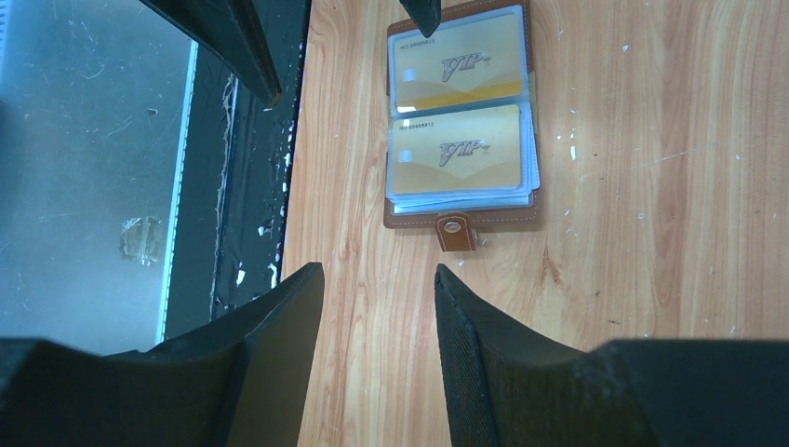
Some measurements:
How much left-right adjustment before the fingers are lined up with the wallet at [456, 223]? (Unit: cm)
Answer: 4 cm right
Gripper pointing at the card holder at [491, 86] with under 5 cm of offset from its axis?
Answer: no
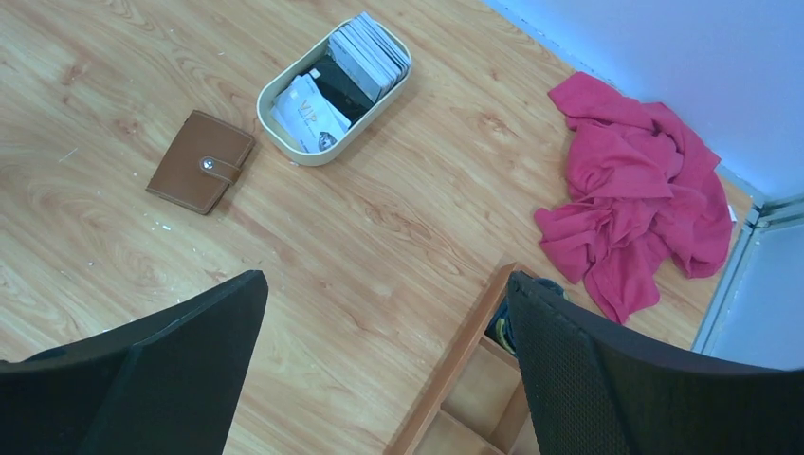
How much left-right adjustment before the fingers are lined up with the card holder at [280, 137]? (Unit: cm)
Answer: 13 cm left
